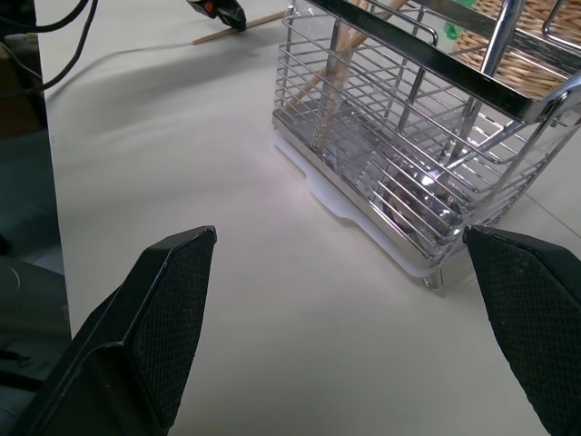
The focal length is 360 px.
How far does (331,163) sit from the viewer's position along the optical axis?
28.5cm

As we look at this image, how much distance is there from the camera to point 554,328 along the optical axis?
66 millimetres

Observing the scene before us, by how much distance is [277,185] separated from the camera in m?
0.32

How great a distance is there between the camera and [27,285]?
0.38 meters

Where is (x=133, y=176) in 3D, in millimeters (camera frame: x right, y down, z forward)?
(-127, -35, 299)

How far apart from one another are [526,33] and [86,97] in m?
0.38

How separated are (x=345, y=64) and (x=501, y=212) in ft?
0.49

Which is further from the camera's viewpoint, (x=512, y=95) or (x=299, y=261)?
(x=299, y=261)

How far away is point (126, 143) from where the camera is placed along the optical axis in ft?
1.07

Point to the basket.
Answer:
[408, 136]

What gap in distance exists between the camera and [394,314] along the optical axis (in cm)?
24.0

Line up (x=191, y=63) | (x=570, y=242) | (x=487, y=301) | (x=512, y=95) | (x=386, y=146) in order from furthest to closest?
(x=191, y=63) → (x=570, y=242) → (x=386, y=146) → (x=512, y=95) → (x=487, y=301)

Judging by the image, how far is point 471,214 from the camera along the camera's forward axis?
205mm

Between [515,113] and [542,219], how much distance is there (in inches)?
9.20

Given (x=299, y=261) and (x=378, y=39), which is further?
(x=299, y=261)

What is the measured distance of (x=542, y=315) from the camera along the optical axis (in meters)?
0.07

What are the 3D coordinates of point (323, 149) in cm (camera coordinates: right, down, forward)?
(3.0, -5.5, 28.8)
